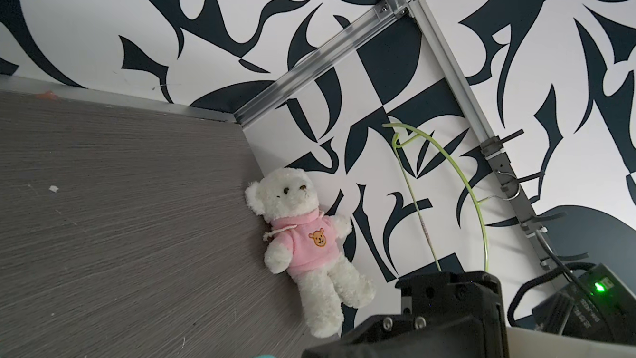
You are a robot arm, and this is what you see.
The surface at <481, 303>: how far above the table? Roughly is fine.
Roughly 35 cm

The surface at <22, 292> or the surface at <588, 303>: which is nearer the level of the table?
The surface at <22, 292>

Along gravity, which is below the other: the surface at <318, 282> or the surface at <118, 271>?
The surface at <118, 271>

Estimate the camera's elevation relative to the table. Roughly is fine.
Roughly 36 cm

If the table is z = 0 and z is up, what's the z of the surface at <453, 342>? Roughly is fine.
Roughly 33 cm

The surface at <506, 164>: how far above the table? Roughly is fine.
Roughly 46 cm

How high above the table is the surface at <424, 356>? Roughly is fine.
Roughly 32 cm

